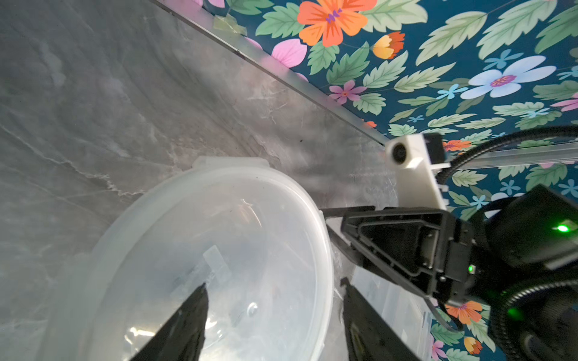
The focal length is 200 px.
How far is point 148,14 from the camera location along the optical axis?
0.539 ft

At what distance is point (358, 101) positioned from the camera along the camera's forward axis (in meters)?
0.35

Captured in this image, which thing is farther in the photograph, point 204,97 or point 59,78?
point 204,97

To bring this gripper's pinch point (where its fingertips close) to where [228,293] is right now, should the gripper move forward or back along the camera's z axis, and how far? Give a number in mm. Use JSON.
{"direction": "forward", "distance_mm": 71}

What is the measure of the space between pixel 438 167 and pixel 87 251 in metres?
0.29

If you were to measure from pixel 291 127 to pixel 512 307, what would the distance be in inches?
10.04

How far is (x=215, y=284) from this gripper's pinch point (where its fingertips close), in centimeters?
8.6

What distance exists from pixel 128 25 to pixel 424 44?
298 mm

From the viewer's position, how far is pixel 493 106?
0.34m

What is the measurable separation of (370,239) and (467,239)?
0.07 metres

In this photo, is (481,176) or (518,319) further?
(481,176)

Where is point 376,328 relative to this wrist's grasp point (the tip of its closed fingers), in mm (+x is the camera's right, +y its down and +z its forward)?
(32, -4, -28)

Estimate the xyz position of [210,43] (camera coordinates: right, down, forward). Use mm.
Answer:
(-67, -127, 197)

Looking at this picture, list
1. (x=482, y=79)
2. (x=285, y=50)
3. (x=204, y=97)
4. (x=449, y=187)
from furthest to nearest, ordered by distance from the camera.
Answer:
(x=449, y=187)
(x=482, y=79)
(x=285, y=50)
(x=204, y=97)

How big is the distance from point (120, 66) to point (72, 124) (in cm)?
5.2

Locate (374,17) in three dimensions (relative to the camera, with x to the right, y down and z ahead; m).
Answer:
(0.098, -0.159, 0.207)

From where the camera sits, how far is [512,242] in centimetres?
16.2

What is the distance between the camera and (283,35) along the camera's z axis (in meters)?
0.23

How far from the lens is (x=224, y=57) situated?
20.5cm

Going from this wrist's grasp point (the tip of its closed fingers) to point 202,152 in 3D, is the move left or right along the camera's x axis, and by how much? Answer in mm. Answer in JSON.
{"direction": "left", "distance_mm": 71}

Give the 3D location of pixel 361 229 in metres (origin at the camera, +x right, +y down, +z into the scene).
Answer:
(0.062, 0.034, 0.153)

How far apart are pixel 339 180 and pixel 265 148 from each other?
14.7cm

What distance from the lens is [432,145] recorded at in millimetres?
193

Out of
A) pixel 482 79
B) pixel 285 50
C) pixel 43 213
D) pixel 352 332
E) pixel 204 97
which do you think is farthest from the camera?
pixel 482 79

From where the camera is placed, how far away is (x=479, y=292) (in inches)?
6.74

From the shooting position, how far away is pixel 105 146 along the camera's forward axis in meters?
0.14
